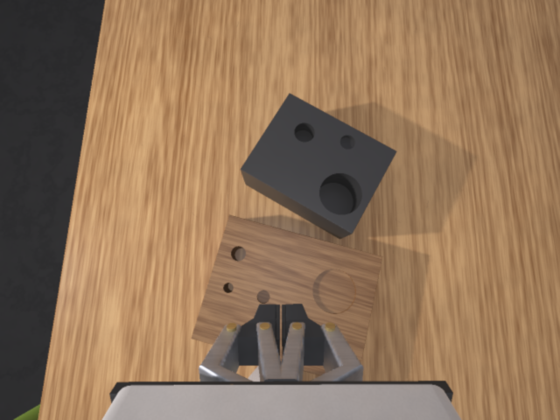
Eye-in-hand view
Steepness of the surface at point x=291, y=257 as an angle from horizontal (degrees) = 0
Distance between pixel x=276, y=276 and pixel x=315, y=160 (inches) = 4
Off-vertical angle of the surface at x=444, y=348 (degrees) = 90
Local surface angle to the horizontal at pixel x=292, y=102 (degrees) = 0
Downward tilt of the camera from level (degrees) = 79
